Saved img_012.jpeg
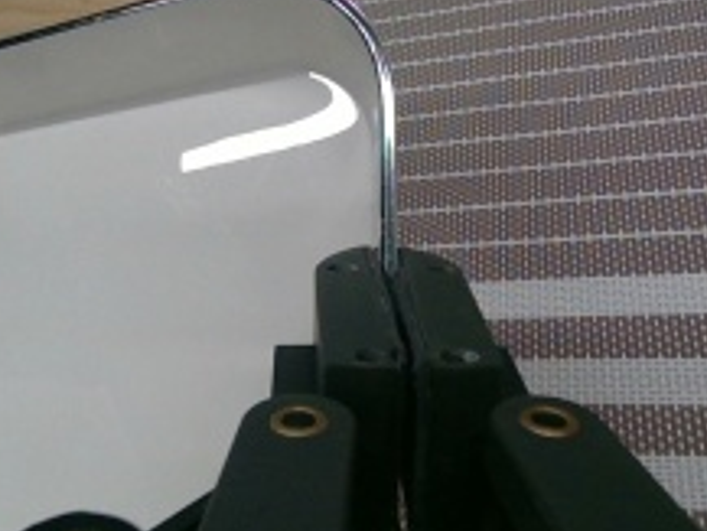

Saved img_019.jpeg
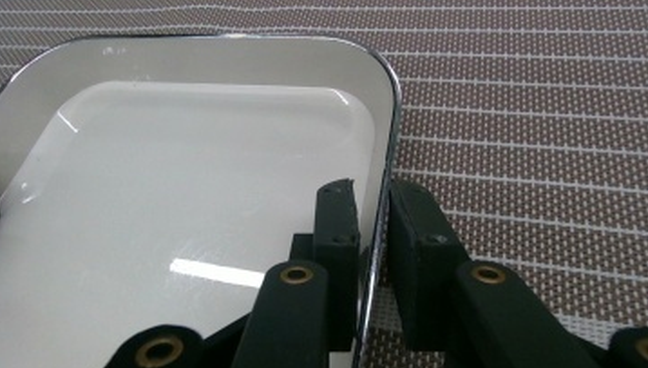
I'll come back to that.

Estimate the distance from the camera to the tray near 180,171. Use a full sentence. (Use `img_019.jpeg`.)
The camera sees the tray near 180,171 at a depth of 136 millimeters.
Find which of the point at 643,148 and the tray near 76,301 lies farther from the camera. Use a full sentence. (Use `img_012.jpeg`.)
Out of the point at 643,148 and the tray near 76,301, the one further from the camera is the point at 643,148.
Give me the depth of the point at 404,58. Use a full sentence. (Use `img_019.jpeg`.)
The point at 404,58 lies at roughly 145 millimeters from the camera.
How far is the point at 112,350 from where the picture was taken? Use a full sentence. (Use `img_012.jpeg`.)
The estimated depth of the point at 112,350 from the camera is 143 millimeters.
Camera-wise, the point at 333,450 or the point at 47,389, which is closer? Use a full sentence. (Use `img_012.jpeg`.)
Of the point at 47,389 and the point at 333,450, the one nearer the lens is the point at 333,450.
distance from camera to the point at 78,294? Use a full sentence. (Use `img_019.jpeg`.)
The distance from the camera to the point at 78,294 is 114 millimeters.
